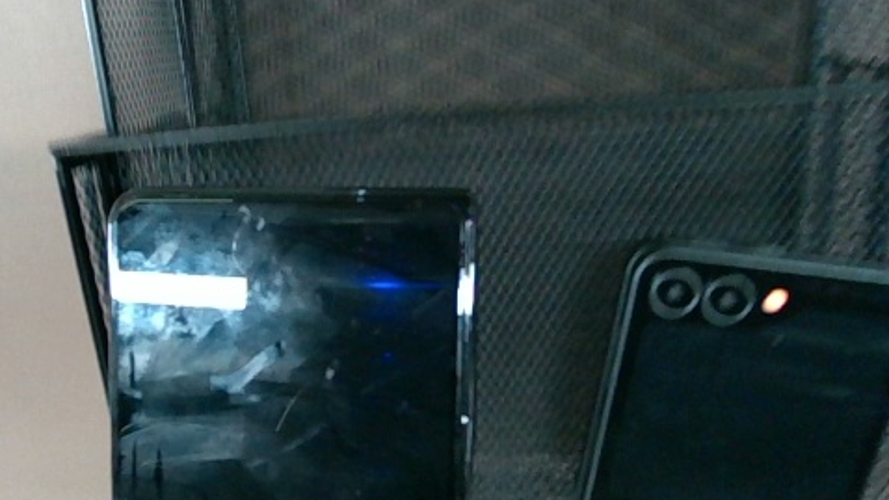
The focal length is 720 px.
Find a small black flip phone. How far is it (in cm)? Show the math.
Location: (754, 411)
Opposite edges: (607, 366), (888, 422)
Span in pixels = √((888 − 607)² + (422 − 366)²) = 287 px
Actual span ≈ 7.3 cm
Distance from the camera = focal length × actual span ÷ span in pixels = 720 × 7.3 ÷ 287 = 18.3 cm
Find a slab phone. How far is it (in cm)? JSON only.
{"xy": [289, 368], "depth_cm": 13.8}
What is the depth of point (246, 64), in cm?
32.2
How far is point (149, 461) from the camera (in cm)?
14.3
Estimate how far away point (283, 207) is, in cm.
13.5
